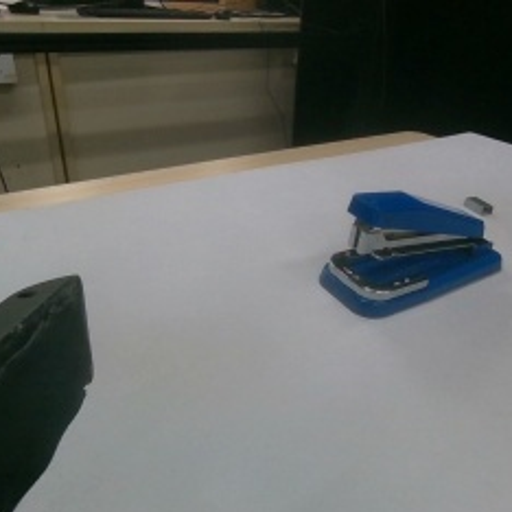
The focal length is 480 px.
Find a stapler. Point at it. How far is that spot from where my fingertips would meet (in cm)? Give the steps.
Where the fingertips would meet: pixel (303, 294), depth ≈ 11.4 cm
Stapler: pixel (412, 252), depth ≈ 30.5 cm
Forward = object depth − fingertip depth = 30.5 − 11.4 = 19.1 cm
Right of the fingertips ≈ 8.6 cm
Down from the fingertips ≈ -1.4 cm
Distance = √(forward² + right² + down²) = √(19.1² + 8.6² + (-1.4)²) = 21.0 cm
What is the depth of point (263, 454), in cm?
20.1
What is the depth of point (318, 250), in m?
0.361
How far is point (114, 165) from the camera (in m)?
1.575
